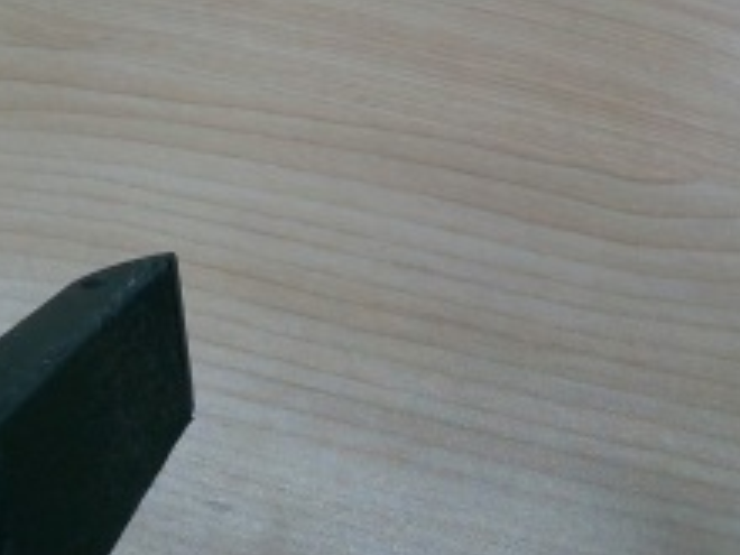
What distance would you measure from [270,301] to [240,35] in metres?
0.09

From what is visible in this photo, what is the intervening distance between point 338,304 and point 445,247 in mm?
26

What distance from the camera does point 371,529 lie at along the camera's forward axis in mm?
125

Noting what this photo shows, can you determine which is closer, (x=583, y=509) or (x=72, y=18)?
(x=583, y=509)

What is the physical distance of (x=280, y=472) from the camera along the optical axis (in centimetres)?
13.1

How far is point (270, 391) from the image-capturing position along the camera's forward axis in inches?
5.53

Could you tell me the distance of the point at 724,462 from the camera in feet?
0.41

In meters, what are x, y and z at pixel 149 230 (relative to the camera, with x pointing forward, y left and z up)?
(0.164, 0.047, 0.010)

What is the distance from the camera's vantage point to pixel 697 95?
17.7cm

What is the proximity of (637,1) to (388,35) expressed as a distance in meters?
0.07

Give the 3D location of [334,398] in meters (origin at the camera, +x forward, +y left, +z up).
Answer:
(0.138, 0.006, -0.022)

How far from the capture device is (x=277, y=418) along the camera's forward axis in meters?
0.14

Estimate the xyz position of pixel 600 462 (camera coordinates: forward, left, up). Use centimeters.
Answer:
(12.8, -4.1, -3.3)

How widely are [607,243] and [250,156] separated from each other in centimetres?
8.4

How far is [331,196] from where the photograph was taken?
166 millimetres

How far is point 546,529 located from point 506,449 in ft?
0.05

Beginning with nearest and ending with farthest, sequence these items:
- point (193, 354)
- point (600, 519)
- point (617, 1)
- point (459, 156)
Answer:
point (600, 519)
point (193, 354)
point (459, 156)
point (617, 1)

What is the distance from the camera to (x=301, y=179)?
16.9 cm

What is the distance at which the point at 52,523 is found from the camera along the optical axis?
7.1cm

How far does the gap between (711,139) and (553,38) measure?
5.2 cm

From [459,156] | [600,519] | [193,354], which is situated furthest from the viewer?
[459,156]

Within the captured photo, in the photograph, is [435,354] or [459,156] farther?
[459,156]

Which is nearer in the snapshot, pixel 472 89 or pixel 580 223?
pixel 580 223
